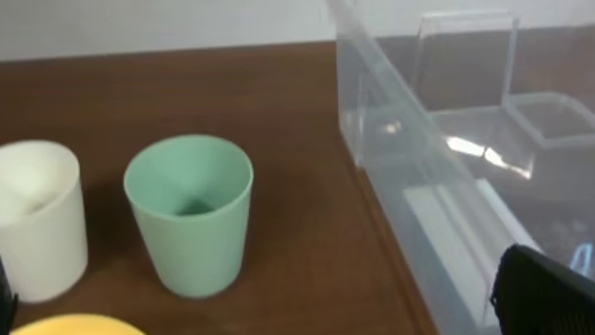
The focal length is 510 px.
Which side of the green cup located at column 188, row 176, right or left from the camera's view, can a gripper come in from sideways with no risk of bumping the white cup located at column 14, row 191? right
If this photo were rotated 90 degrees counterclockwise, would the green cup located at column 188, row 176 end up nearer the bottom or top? bottom
